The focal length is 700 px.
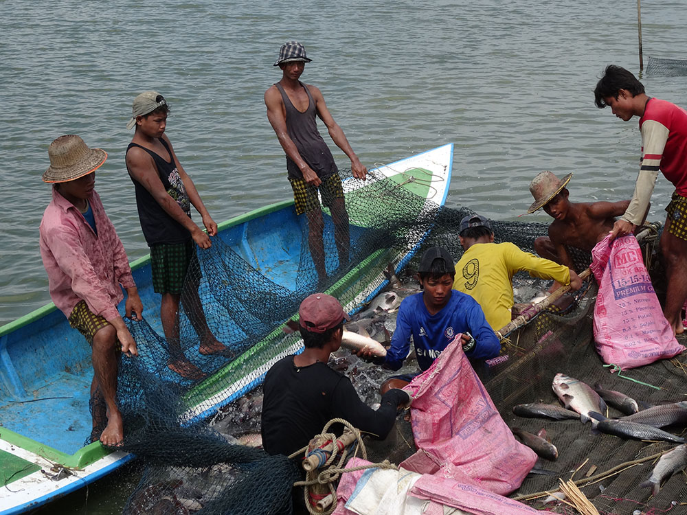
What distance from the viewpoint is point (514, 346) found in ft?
15.7

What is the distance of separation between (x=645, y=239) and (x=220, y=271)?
3.57 meters

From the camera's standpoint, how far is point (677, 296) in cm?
537

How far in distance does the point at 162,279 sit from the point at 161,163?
0.98 meters

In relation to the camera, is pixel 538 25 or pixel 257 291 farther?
pixel 538 25

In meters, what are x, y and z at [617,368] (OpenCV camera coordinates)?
(2.06, 0.84, 5.27)

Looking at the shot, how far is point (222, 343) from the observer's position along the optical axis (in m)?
6.05

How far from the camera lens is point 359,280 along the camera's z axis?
714 centimetres

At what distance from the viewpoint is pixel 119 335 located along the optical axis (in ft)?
15.1

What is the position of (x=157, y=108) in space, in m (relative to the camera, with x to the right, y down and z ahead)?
(-1.39, -1.12, 5.25)

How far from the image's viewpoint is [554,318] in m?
5.13

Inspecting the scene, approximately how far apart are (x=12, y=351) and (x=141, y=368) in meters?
1.56

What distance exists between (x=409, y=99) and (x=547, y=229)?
8.57 m

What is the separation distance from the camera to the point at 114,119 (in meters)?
13.9

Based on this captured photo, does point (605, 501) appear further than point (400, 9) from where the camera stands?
No

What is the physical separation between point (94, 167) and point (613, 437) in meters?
3.78

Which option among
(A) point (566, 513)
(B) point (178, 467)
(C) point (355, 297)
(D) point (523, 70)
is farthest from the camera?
(D) point (523, 70)

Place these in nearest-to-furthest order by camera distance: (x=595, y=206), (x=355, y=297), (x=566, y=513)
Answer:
(x=566, y=513) → (x=595, y=206) → (x=355, y=297)

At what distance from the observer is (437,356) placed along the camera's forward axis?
184 inches

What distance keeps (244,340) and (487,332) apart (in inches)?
92.6

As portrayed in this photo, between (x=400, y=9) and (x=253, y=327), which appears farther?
(x=400, y=9)

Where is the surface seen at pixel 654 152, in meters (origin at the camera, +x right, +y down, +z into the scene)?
(2.26, -0.76, 5.09)

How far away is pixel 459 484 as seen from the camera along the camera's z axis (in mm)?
3436
